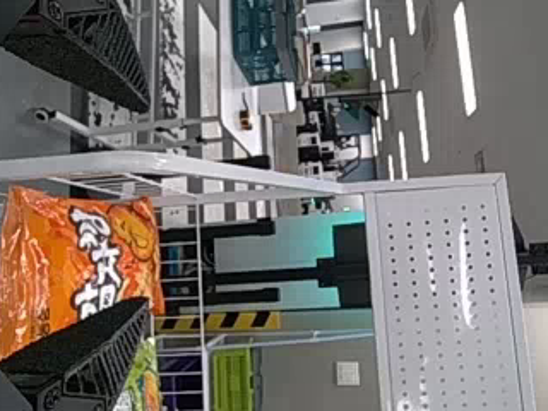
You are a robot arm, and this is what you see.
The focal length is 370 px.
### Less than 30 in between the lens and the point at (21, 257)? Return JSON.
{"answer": true}

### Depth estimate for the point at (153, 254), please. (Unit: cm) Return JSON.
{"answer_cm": 48.8}

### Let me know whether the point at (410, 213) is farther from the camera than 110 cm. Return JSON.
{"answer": false}

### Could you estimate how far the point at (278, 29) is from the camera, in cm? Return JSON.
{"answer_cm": 166.5}

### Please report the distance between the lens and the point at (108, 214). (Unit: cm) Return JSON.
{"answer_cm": 43.2}

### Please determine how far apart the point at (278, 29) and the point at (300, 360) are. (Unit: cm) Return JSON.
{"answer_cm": 174.2}

